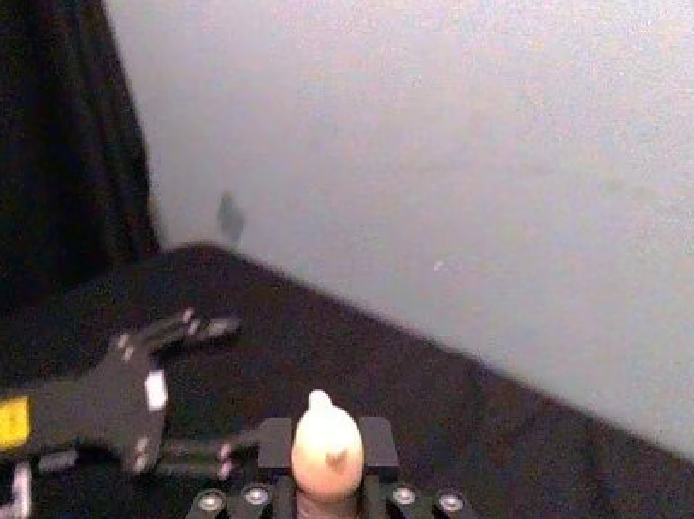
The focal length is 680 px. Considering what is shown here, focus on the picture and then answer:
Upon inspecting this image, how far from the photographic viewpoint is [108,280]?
0.810 m

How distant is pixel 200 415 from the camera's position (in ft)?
1.817

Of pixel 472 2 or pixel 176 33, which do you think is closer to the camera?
pixel 472 2

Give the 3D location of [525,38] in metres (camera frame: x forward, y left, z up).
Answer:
(0.433, -0.114, 0.142)

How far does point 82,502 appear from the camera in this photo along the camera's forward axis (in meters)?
0.473

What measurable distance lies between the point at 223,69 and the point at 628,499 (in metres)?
0.541

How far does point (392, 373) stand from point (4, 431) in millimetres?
321

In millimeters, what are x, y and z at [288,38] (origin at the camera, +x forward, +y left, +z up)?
(608, 54, 204)

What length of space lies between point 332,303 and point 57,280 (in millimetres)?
473

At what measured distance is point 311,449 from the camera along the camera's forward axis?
143 mm

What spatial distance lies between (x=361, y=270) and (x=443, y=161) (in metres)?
0.172

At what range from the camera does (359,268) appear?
26.13 inches

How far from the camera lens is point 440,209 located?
0.551 metres

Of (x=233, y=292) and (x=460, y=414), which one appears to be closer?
(x=460, y=414)

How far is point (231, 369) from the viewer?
0.609 metres

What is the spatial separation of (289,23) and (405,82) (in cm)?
14.5

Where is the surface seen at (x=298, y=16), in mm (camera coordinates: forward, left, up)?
(585, 43, 216)

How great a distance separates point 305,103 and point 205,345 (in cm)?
30.6

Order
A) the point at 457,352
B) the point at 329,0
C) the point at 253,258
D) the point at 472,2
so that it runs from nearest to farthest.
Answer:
the point at 472,2
the point at 329,0
the point at 457,352
the point at 253,258

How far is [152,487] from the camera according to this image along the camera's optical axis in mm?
340

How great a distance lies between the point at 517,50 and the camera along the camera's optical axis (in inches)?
17.40

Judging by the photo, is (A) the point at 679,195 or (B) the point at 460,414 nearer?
(A) the point at 679,195

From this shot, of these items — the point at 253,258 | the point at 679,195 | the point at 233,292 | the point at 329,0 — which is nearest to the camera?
the point at 679,195
